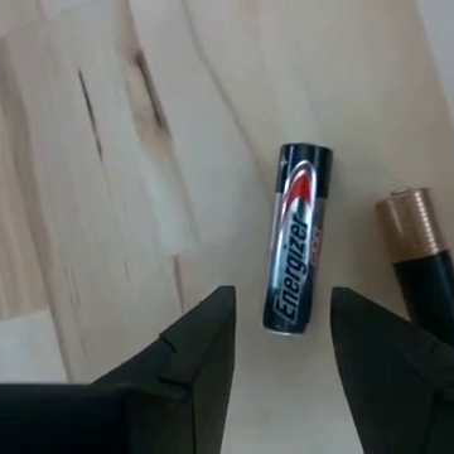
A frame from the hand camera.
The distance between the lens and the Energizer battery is 4.1 inches.
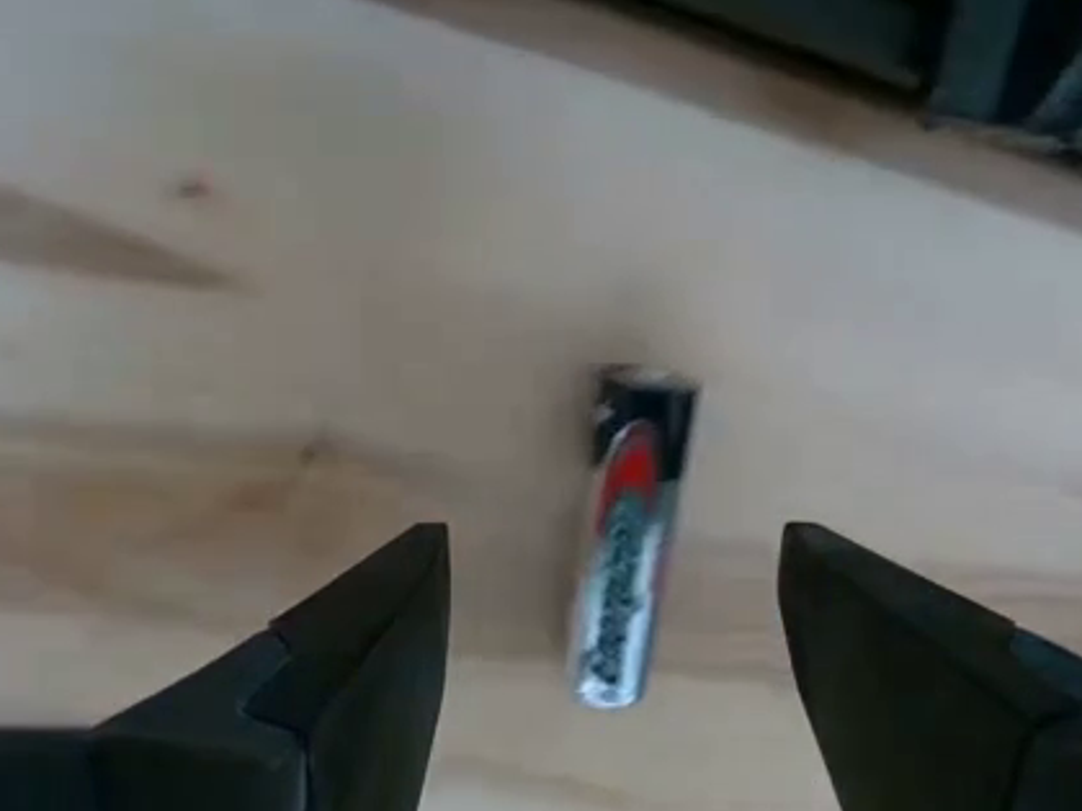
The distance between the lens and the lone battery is 4.7 inches.
